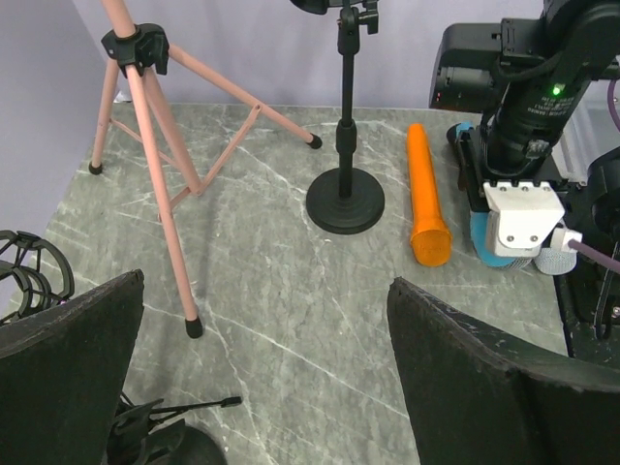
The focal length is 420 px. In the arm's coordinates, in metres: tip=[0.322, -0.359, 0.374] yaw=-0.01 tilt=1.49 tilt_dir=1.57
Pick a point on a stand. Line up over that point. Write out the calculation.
Stand: at (139, 48)
Going straight down, the gripper lands at: (319, 439)
Offset right in the picture ≈ -0.140 m
Offset up in the picture ≈ 0.291 m
Picture right, in the arm's axes = (cos(yaw), sin(yaw)) = (cos(-0.01), sin(-0.01)) = (1.000, -0.010)
Picture up, in the arm's axes = (-sin(yaw), cos(yaw)) = (0.010, 1.000)
Move = offset right * picture right + offset up * picture up = -0.140 * (1.000, -0.010) + 0.291 * (0.010, 1.000) = (-0.137, 0.292) m
New position = tip + move = (0.322, -0.359) + (-0.137, 0.292) = (0.185, -0.067) m
Length of the move = sqrt((-0.137)^2 + 0.292^2) = 0.323 m
Lined up to begin with (within 0.02 m)? 0.323 >= 0.02, so no
